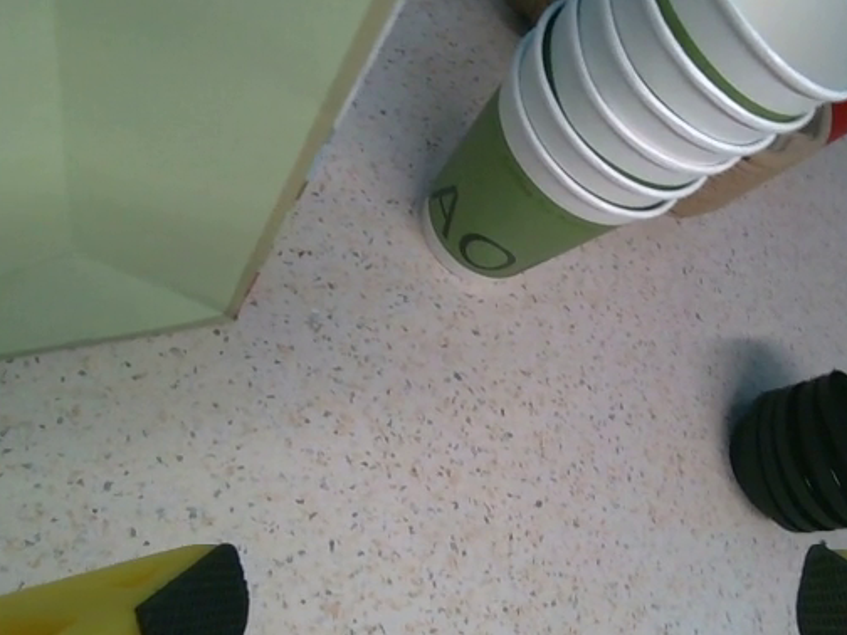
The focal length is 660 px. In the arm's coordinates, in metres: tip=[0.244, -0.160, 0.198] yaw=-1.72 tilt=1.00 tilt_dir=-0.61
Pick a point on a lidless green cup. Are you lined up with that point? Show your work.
Lidless green cup: pixel (503, 212)
Where the gripper would land if it went straight down: (233, 590)
Error right in the image ≈ 0.068 m
Error up in the image ≈ 0.148 m
Image right, in the arm's axes = (cos(yaw), sin(yaw)) = (cos(-1.72), sin(-1.72)) = (-0.149, -0.989)
Image up, in the arm's axes = (-sin(yaw), cos(yaw)) = (0.989, -0.149)
Move = error right × image right + error up × image up = 0.068 × (-0.149, -0.989) + 0.148 × (0.989, -0.149) = (0.136, -0.089) m
Target = tip + move = (0.244, -0.160) + (0.136, -0.089) = (0.380, -0.249) m
Distance to move = √(0.136² + (-0.089)²) = 0.163 m
Lined up (within 0.02 m)? 0.163 ≥ 0.02, so no
